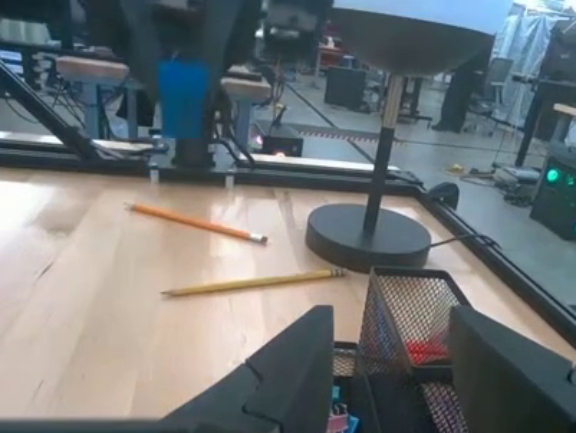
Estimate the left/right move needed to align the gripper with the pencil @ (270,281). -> left by 0.078 m
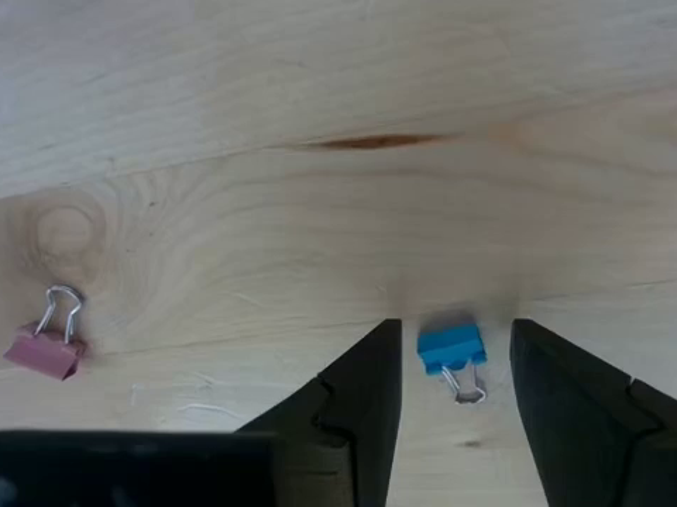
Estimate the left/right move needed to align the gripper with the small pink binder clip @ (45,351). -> left by 0.103 m
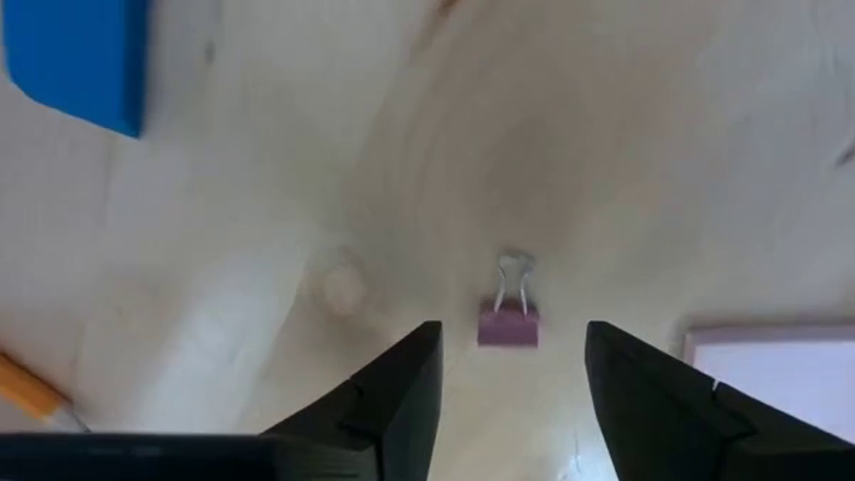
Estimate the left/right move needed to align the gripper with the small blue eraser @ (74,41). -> left by 0.079 m
